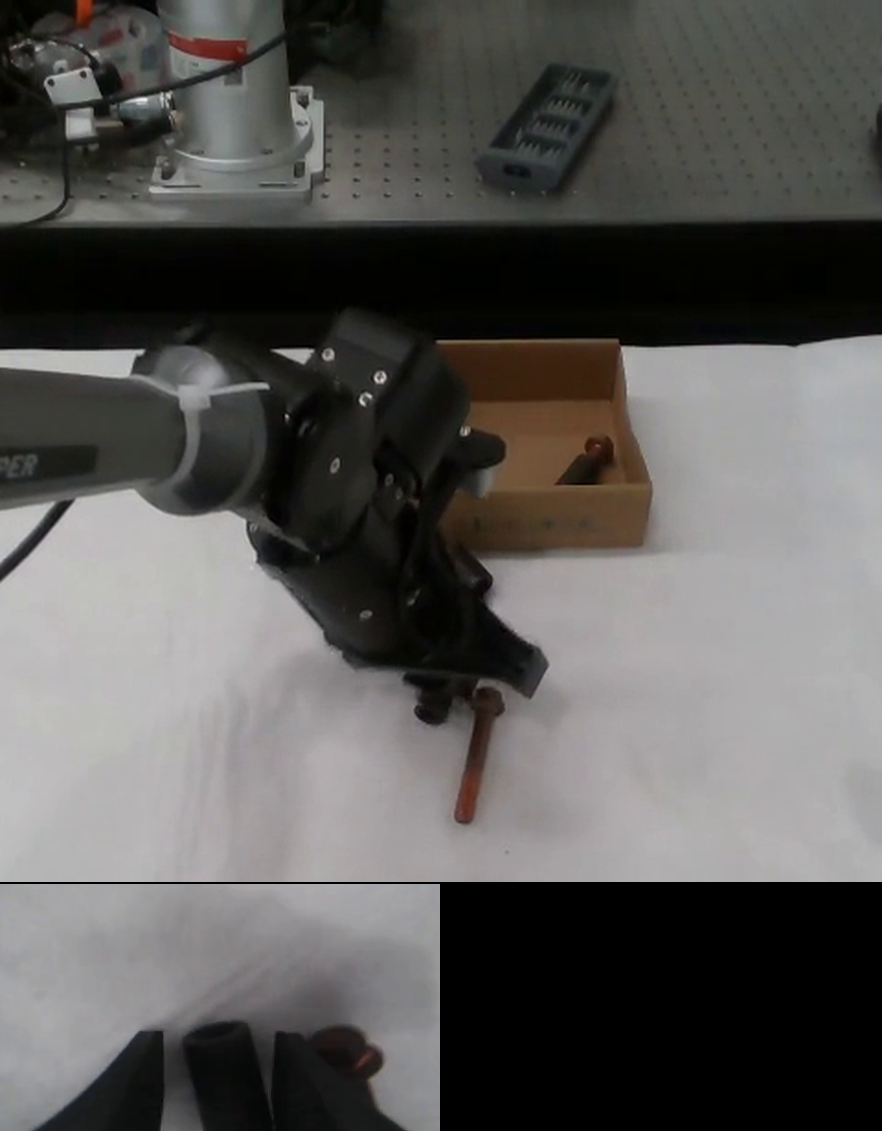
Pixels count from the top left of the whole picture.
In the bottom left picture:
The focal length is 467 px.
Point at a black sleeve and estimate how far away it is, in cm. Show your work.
Pixel: (229, 1099)
Edge pixels: (198, 1105), (264, 1088)
Size in pixels = sqrt((264 - 198)^2 + (1105 - 1088)^2) = 68 px
Real size: about 1.7 cm
Distance from the camera = focal length * real size / size in pixels = 467 * 1.7 / 68 = 11.7 cm
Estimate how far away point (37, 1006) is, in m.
0.120
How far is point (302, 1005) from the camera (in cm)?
13.1
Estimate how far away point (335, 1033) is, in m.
0.120
